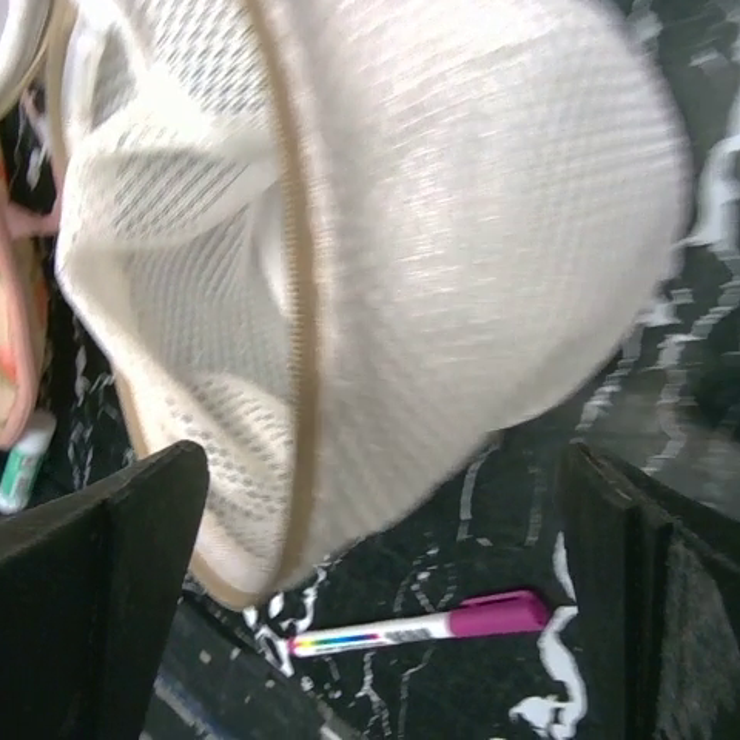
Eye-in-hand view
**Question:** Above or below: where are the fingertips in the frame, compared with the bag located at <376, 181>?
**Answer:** Below.

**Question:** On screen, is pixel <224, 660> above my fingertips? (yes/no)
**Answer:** No.

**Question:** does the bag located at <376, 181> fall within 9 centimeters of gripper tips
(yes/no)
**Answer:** Yes.

